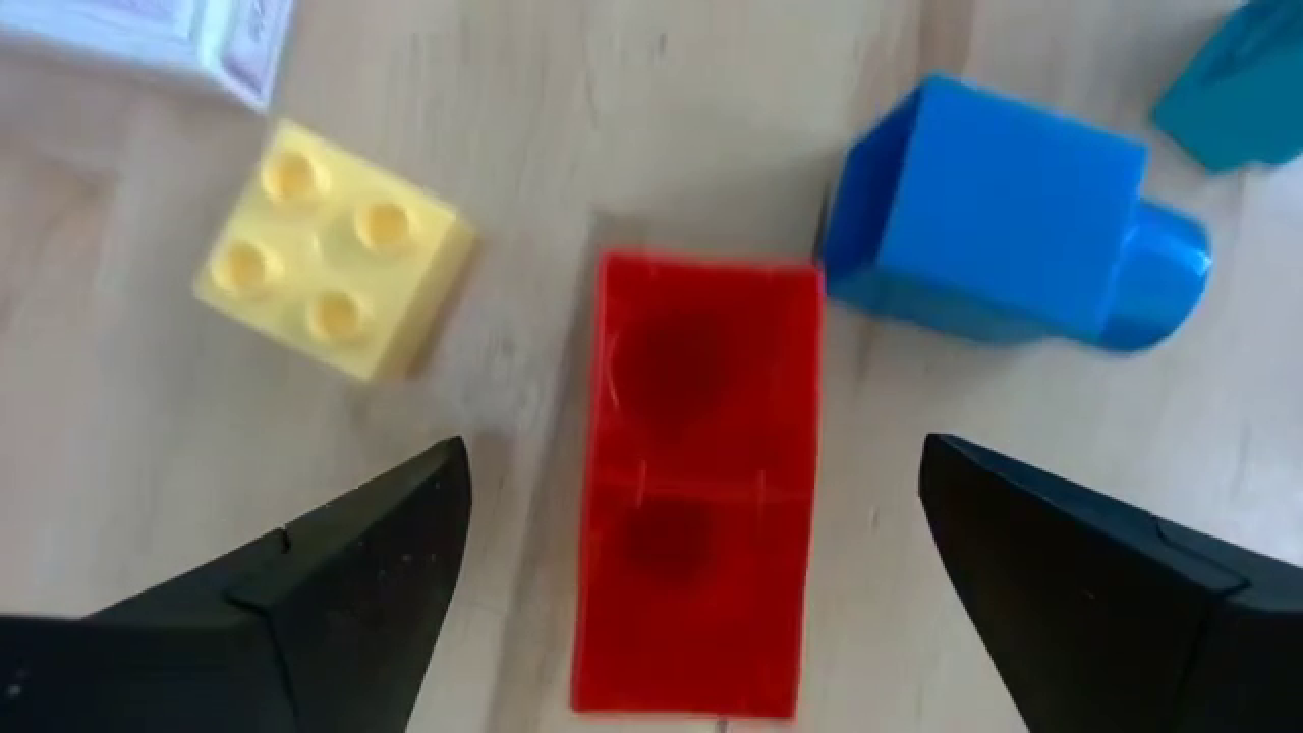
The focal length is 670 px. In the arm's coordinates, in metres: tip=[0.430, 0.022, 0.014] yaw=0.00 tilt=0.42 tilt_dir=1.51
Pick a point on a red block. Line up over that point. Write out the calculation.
Red block: at (697, 479)
Spot straight below the gripper: (712, 476)
Gap right in the image ≈ -0.004 m
Gap up in the image ≈ 0.002 m
Image right, in the arm's axes = (cos(yaw), sin(yaw)) = (cos(0.00), sin(0.00)) = (1.000, 0.000)
Image up, in the arm's axes = (-sin(yaw), cos(yaw)) = (0.000, 1.000)
Move = gap right × image right + gap up × image up = -0.004 × (1.000, 0.000) + 0.002 × (0.000, 1.000) = (-0.004, 0.002) m
Target = tip + move = (0.430, 0.022) + (-0.004, 0.002) = (0.426, 0.024) m
Distance to move = √((-0.004)² + 0.002²) = 0.004 m
Lined up before the move (within 0.02 m)? 0.004 < 0.02, so yes
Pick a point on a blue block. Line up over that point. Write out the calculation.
Blue block: at (1012, 212)
Spot straight below the gripper: (712, 476)
Gap right in the image ≈ 0.045 m
Gap up in the image ≈ 0.041 m
Image right, in the arm's axes = (cos(yaw), sin(yaw)) = (cos(0.00), sin(0.00)) = (1.000, 0.000)
Image up, in the arm's axes = (-sin(yaw), cos(yaw)) = (0.000, 1.000)
Move = gap right × image right + gap up × image up = 0.045 × (1.000, 0.000) + 0.041 × (0.000, 1.000) = (0.045, 0.041) m
Target = tip + move = (0.430, 0.022) + (0.045, 0.041) = (0.475, 0.063) m
Distance to move = √(0.045² + 0.041²) = 0.061 m
Lined up before the move (within 0.02 m)? 0.061 ≥ 0.02, so no
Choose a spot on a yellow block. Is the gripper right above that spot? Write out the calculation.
Yellow block: at (336, 251)
Spot straight below the gripper: (712, 476)
Gap right in the image ≈ -0.060 m
Gap up in the image ≈ 0.036 m
Image right, in the arm's axes = (cos(yaw), sin(yaw)) = (cos(0.00), sin(0.00)) = (1.000, 0.000)
Image up, in the arm's axes = (-sin(yaw), cos(yaw)) = (0.000, 1.000)
Move = gap right × image right + gap up × image up = -0.060 × (1.000, 0.000) + 0.036 × (0.000, 1.000) = (-0.060, 0.036) m
Target = tip + move = (0.430, 0.022) + (-0.060, 0.036) = (0.370, 0.058) m
Distance to move = √((-0.060)² + 0.036²) = 0.070 m
Lined up (within 0.02 m)? 0.070 ≥ 0.02, so no
